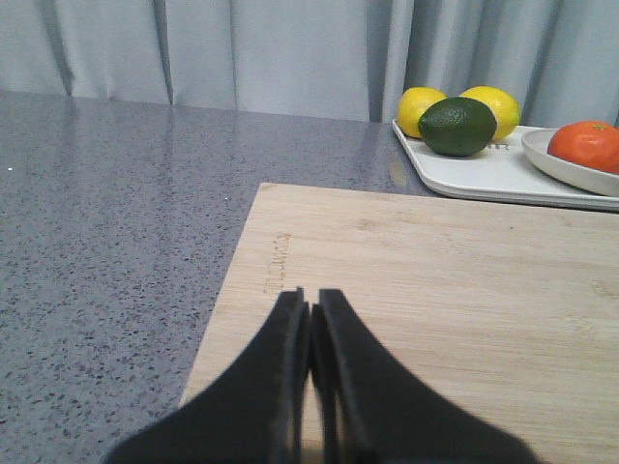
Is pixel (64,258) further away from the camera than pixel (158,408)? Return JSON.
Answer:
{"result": true}
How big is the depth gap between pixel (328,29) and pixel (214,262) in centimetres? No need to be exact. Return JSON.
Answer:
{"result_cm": 33}
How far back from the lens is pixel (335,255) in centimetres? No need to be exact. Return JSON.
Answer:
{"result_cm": 28}
